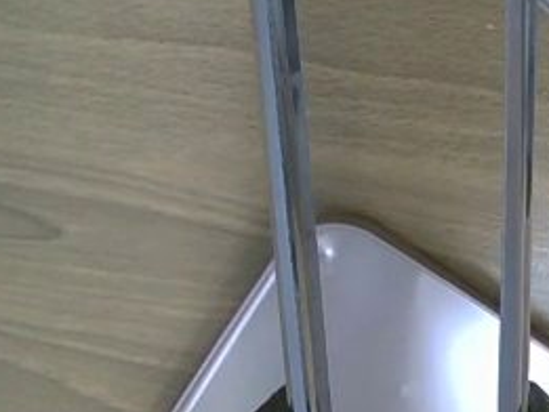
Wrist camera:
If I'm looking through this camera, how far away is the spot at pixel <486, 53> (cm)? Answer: 23.9 centimeters
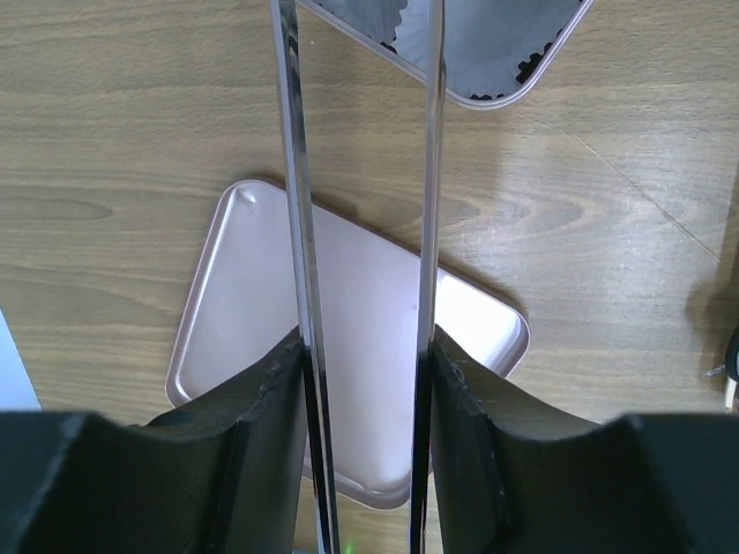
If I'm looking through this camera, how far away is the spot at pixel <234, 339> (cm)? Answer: 29.5 centimeters
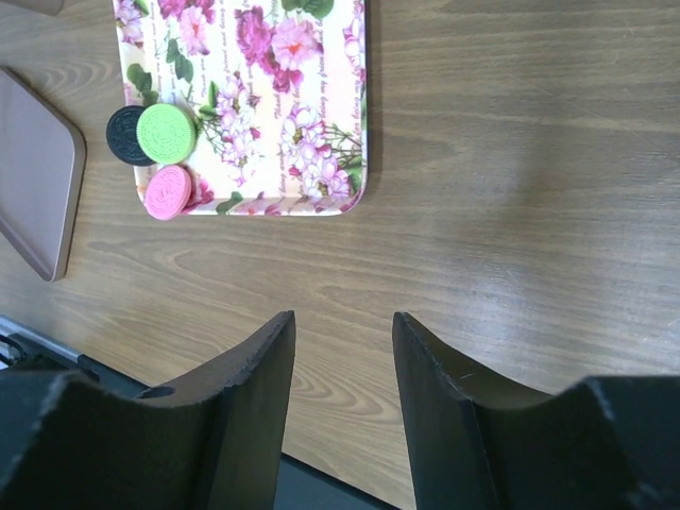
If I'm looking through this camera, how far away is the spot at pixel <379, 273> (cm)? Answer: 26.2 centimeters
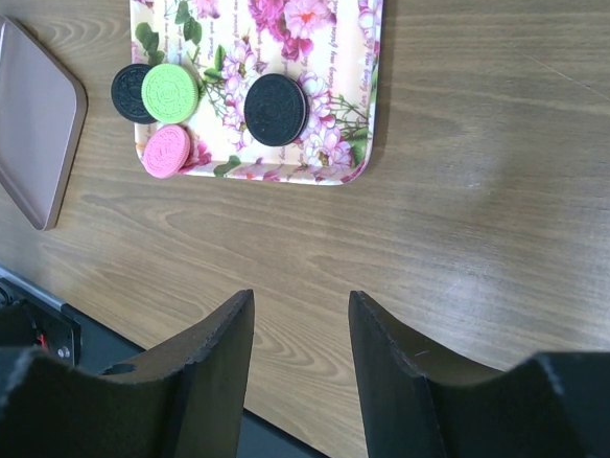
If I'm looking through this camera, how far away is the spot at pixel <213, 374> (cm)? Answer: 8.4 centimeters
